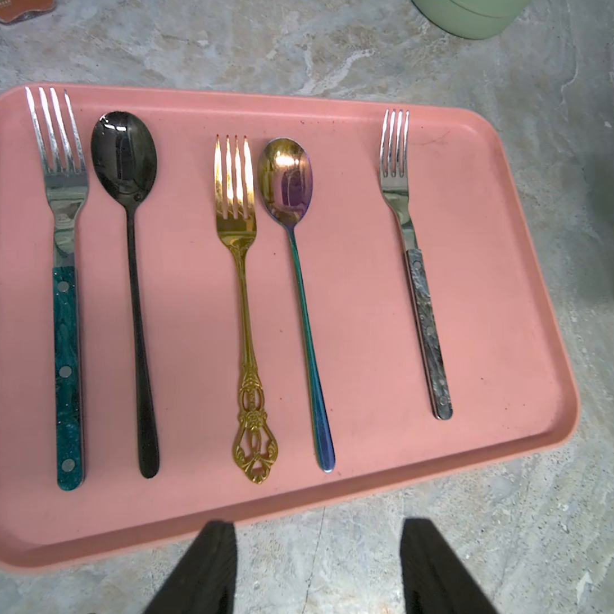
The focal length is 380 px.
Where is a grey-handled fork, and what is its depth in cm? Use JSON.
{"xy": [394, 126], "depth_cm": 31.4}
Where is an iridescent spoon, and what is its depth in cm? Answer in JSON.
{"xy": [286, 180], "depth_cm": 25.5}
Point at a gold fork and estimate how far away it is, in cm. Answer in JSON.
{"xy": [237, 229], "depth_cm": 25.5}
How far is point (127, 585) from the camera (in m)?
0.197
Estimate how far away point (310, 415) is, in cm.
24.0
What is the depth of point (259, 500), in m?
0.219
